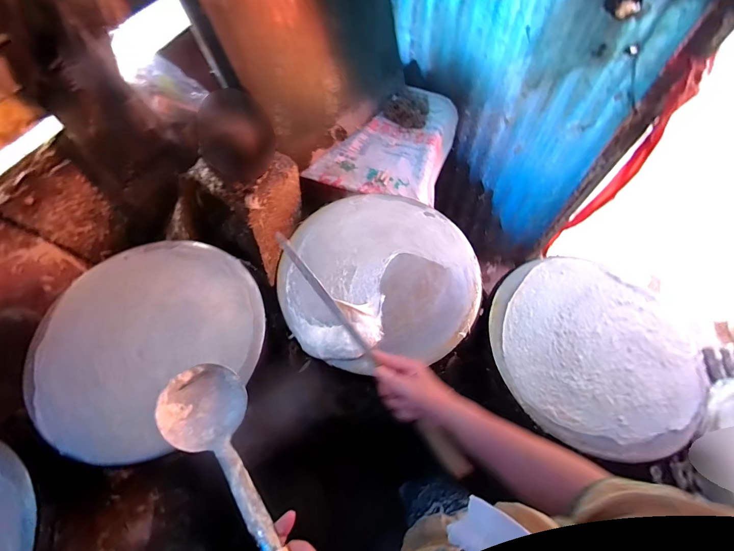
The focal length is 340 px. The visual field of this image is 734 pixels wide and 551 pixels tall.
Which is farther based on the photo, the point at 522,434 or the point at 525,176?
the point at 525,176

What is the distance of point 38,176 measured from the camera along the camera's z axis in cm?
67.9

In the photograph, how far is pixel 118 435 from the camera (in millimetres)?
503

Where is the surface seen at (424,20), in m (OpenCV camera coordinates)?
(0.161, -0.716, 0.964)

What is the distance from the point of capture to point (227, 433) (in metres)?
0.428

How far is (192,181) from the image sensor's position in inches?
30.76

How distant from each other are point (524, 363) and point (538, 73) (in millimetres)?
781

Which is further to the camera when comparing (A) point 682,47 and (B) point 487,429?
(A) point 682,47

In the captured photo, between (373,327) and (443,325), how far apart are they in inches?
4.82

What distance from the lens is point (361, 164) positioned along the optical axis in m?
0.983

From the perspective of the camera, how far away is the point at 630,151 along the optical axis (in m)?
1.019

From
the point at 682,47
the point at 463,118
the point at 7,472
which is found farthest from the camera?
the point at 463,118

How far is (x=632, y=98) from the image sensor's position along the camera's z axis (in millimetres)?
877

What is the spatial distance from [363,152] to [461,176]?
50.5 cm

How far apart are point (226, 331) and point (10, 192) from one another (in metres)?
0.516

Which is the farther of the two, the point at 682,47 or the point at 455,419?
the point at 682,47

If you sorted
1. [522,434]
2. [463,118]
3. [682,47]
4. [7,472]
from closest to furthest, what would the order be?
[522,434] < [7,472] < [682,47] < [463,118]

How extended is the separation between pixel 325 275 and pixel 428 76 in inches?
32.16

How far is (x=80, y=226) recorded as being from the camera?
788 mm

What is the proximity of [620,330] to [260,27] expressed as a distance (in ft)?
3.073

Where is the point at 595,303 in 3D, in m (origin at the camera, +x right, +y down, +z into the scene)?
(0.445, 0.054, 0.668)

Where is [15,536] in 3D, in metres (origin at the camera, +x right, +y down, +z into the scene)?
(-0.476, 0.353, 0.464)

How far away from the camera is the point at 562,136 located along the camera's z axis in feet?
3.359
